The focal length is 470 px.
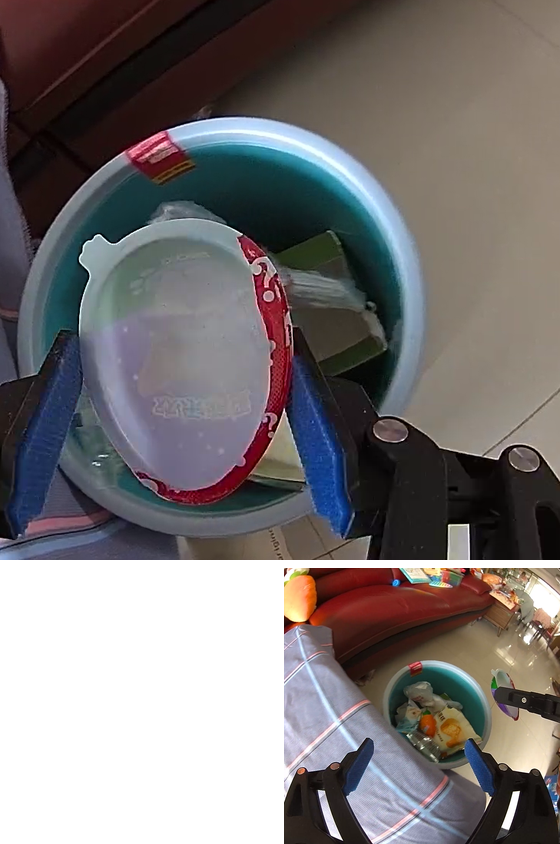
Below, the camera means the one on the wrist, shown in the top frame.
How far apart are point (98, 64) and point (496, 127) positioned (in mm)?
590

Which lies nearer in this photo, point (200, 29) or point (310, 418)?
point (310, 418)

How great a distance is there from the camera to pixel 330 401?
90 mm

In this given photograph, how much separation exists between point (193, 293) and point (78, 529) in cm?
16.5

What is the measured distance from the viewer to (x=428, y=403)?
0.601m

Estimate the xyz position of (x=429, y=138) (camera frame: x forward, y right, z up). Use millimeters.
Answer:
(692, 241, 211)

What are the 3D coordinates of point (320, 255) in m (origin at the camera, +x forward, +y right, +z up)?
(0.327, 0.028, 0.017)

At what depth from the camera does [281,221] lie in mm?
343

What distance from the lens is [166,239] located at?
4.47 inches

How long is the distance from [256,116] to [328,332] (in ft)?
1.845

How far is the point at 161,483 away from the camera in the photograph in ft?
0.358

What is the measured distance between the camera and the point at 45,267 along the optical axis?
10.50 inches

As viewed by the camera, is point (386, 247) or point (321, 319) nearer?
point (386, 247)

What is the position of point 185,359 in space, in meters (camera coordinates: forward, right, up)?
(0.111, -0.022, -0.019)

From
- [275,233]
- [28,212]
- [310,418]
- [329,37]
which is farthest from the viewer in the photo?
[329,37]

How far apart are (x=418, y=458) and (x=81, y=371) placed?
0.081 meters

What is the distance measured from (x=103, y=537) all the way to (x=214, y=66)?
1.913ft

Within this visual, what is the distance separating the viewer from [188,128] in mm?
271

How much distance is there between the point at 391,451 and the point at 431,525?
1.8cm

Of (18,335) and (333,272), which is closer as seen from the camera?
(18,335)

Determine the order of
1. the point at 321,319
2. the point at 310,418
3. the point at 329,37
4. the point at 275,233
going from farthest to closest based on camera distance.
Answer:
the point at 329,37
the point at 275,233
the point at 321,319
the point at 310,418

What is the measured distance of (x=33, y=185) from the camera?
602mm

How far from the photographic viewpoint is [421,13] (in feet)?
2.463
